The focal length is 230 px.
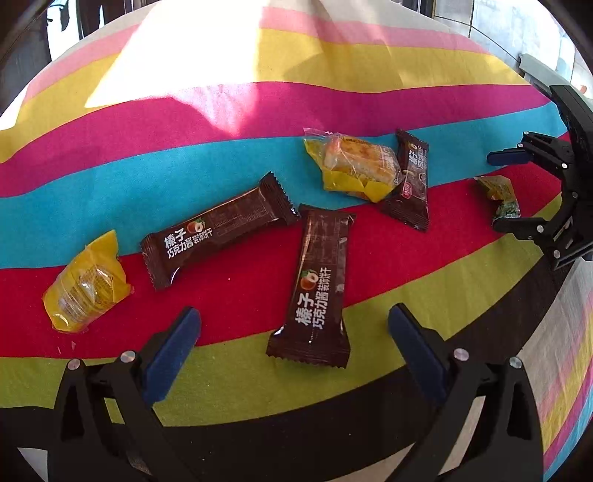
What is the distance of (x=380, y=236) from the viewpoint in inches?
5.67

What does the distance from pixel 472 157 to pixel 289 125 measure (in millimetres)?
193

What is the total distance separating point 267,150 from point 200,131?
0.048m

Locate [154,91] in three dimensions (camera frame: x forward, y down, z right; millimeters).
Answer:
(103, -100, -92)

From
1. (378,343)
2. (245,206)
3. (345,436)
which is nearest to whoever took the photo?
(345,436)

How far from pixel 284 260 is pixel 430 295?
0.092 meters

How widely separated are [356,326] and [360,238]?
57 millimetres

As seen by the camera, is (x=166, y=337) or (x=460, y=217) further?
(x=460, y=217)

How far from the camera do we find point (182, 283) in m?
0.121

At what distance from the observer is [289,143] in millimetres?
150

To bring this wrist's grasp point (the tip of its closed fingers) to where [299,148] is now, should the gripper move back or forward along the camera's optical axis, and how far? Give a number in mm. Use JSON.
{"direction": "forward", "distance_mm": 22}

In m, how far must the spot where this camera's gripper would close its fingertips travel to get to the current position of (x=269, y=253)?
0.033

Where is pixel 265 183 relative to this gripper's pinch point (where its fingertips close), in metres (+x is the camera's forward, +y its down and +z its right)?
(0.013, -0.074, -0.019)

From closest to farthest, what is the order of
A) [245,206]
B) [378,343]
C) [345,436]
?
[345,436] → [378,343] → [245,206]

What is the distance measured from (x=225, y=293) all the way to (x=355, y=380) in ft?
0.270

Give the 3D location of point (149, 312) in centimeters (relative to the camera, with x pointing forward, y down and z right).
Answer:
(11.0, 4.0, -8.6)

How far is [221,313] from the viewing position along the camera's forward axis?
4.48 inches

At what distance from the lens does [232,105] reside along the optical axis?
0.128m

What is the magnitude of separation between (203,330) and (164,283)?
3.7cm

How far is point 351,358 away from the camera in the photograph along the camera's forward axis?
0.331 ft

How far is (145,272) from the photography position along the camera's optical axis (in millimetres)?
120

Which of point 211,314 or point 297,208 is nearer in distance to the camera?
point 211,314

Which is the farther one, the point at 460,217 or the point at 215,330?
the point at 460,217

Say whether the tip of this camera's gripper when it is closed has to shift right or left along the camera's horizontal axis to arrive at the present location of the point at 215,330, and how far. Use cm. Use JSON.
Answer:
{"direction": "left", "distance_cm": 4.1}

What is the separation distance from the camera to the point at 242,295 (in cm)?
12.0

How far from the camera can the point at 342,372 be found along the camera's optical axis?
0.318 ft

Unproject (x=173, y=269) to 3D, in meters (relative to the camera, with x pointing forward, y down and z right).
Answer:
(0.117, 0.014, -0.070)
